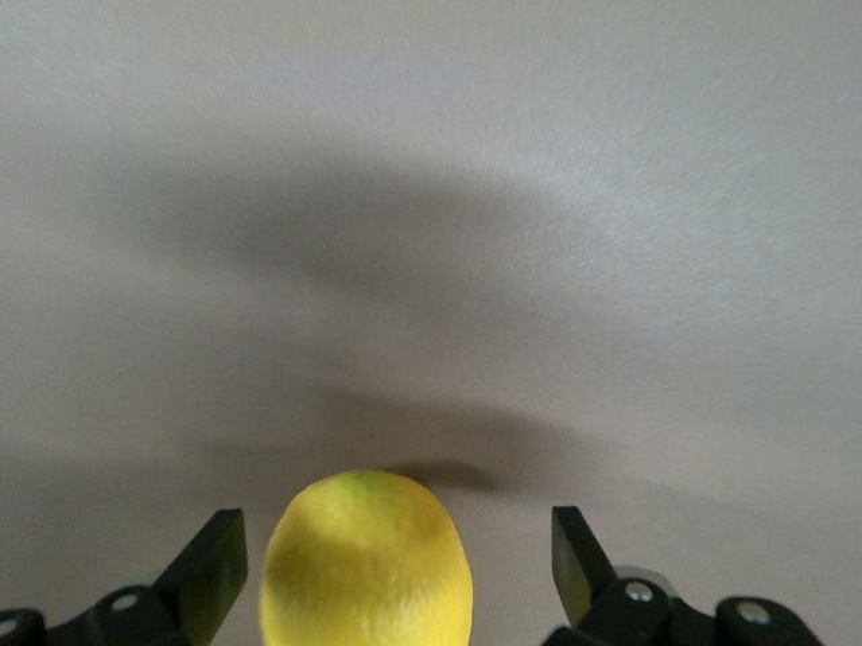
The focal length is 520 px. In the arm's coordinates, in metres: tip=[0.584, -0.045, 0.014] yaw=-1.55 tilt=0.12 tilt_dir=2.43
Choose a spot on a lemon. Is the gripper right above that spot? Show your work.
Lemon: at (367, 568)
Going straight down, the gripper lands at: (399, 514)
Offset right in the image ≈ -0.004 m
Offset up in the image ≈ 0.004 m
Image right, in the arm's axes = (cos(yaw), sin(yaw)) = (cos(-1.55), sin(-1.55)) = (0.021, -1.000)
Image up, in the arm's axes = (-sin(yaw), cos(yaw)) = (1.000, 0.021)
Move = offset right × image right + offset up × image up = -0.004 × (0.021, -1.000) + 0.004 × (1.000, 0.021) = (0.004, 0.004) m
Goal = tip + move = (0.584, -0.045) + (0.004, 0.004) = (0.588, -0.041) m
Distance to move = √(0.004² + 0.004²) = 0.006 m
Lined up (within 0.02 m)? 0.006 < 0.02, so yes
